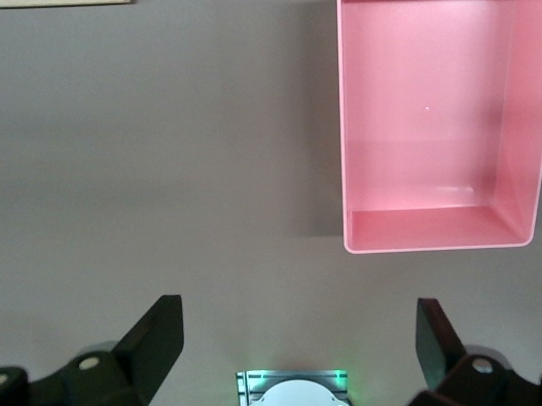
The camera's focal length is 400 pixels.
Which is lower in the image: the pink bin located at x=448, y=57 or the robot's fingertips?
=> The robot's fingertips
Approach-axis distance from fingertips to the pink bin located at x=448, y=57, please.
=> About 38.3 centimeters
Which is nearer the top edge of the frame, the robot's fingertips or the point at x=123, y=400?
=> The robot's fingertips
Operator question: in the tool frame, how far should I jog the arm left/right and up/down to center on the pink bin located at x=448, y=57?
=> Right: 17.3 centimeters; up: 15.5 centimeters
